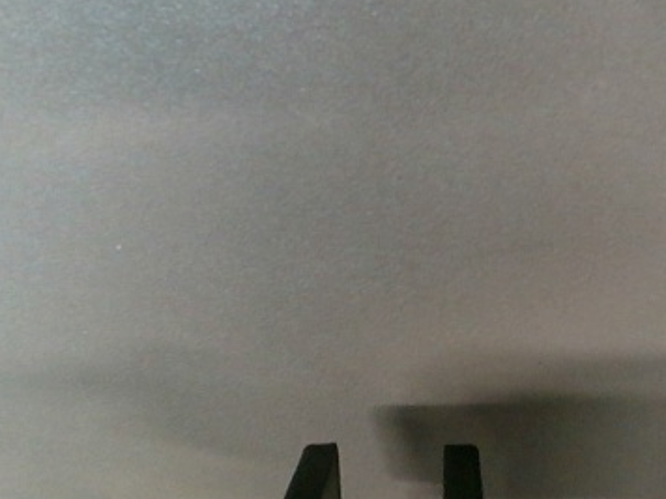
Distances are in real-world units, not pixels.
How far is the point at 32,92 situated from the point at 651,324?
0.466 ft

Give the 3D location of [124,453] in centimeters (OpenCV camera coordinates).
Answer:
(-5.6, 5.6, 21.0)

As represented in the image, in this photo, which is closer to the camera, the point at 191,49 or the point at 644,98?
the point at 644,98

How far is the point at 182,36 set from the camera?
0.149 m

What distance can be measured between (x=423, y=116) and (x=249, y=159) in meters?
0.039

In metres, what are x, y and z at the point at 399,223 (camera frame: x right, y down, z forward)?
(0.014, -0.005, 0.148)

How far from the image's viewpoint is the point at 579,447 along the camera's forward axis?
0.502 ft

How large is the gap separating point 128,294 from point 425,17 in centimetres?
10.1

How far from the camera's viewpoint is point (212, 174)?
6.30 inches

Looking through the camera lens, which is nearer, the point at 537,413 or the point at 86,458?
the point at 537,413

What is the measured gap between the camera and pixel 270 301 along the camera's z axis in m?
0.168

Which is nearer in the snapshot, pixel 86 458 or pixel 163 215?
pixel 163 215

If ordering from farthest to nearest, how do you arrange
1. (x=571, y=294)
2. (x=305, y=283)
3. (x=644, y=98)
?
(x=305, y=283) → (x=571, y=294) → (x=644, y=98)

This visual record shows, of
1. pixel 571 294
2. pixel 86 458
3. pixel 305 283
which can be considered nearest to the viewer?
pixel 571 294

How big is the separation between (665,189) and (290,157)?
0.074 meters

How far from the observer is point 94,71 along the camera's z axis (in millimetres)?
161

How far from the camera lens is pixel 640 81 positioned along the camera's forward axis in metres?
0.118

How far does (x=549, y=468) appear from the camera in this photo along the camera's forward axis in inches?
6.23

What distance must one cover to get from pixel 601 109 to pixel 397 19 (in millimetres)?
40

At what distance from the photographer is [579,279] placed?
13.8cm

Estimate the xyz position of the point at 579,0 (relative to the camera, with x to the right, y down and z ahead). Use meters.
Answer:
(0.042, -0.043, 0.117)

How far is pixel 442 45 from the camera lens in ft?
0.425

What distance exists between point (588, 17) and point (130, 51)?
3.66 inches
